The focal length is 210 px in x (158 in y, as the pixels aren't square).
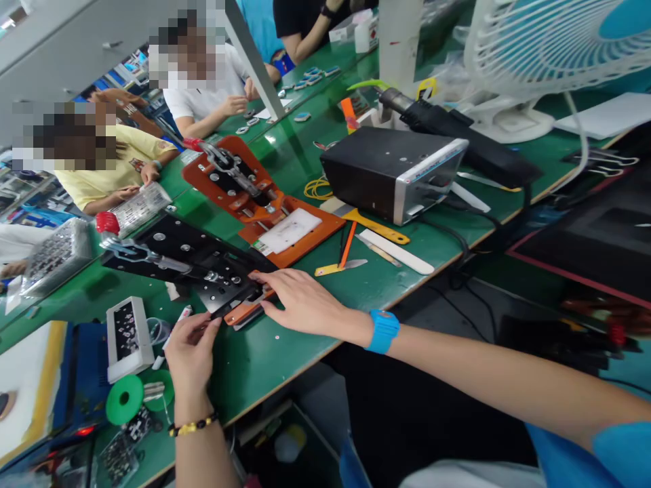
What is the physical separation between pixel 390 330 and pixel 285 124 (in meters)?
0.854

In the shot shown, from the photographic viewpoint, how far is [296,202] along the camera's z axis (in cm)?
45.2

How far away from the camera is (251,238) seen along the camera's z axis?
0.431m

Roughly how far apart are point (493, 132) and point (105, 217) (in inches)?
24.37

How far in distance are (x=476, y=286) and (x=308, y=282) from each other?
0.931m

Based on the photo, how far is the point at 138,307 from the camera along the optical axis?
1.286ft

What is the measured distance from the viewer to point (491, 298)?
1037 millimetres

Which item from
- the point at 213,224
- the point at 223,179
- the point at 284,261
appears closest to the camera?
the point at 223,179

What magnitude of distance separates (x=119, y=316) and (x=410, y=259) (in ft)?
2.108

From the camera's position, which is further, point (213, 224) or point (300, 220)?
point (213, 224)

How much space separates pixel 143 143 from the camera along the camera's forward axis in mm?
724

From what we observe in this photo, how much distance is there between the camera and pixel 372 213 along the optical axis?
408 mm

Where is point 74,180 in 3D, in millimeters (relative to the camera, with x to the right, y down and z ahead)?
(-1019, -352, 630)

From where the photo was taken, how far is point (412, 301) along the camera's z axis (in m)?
1.032

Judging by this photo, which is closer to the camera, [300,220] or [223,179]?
[223,179]

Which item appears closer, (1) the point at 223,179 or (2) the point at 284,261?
(1) the point at 223,179

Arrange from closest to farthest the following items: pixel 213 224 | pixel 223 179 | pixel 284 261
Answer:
pixel 223 179 < pixel 284 261 < pixel 213 224

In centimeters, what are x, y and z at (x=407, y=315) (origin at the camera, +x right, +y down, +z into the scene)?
(33.6, 41.2, 104.8)

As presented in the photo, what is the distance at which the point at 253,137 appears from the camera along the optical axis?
0.719 m

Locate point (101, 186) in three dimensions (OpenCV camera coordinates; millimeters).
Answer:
(-938, -332, 683)

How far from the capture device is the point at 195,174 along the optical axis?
248mm

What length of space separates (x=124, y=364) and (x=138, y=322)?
9.5 cm

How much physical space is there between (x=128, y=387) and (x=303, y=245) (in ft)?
1.358
